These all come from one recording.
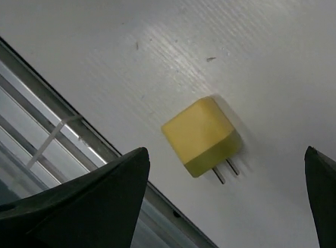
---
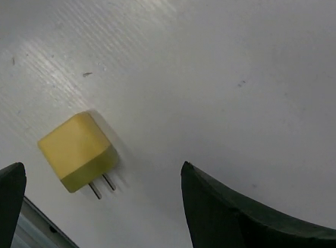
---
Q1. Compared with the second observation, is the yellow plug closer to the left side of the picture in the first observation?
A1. No.

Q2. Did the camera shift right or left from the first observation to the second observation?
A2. Right.

